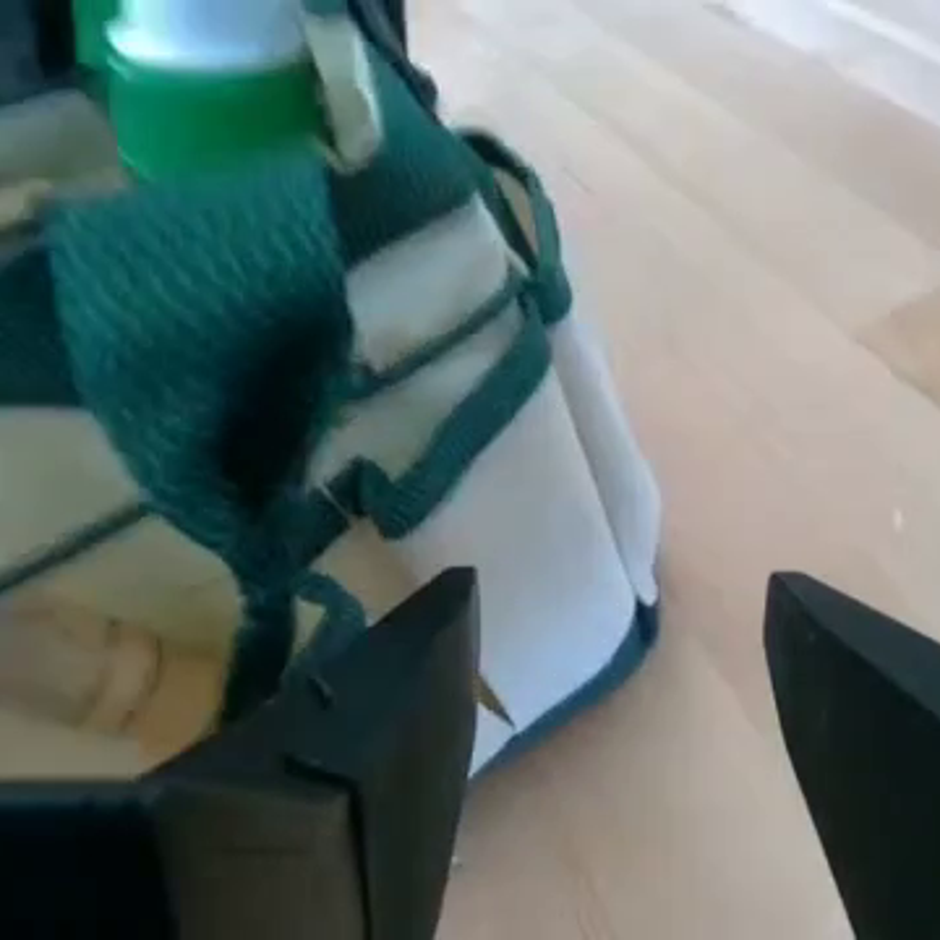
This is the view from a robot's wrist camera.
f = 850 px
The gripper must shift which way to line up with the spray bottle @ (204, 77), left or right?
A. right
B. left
B. left
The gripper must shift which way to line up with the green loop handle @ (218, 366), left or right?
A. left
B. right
A. left
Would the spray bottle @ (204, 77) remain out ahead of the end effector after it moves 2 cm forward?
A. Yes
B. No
A. Yes
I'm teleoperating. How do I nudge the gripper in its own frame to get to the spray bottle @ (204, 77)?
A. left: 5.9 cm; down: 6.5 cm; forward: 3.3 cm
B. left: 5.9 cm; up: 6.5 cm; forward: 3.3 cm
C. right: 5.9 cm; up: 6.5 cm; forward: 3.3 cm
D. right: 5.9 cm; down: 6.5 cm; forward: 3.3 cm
B. left: 5.9 cm; up: 6.5 cm; forward: 3.3 cm
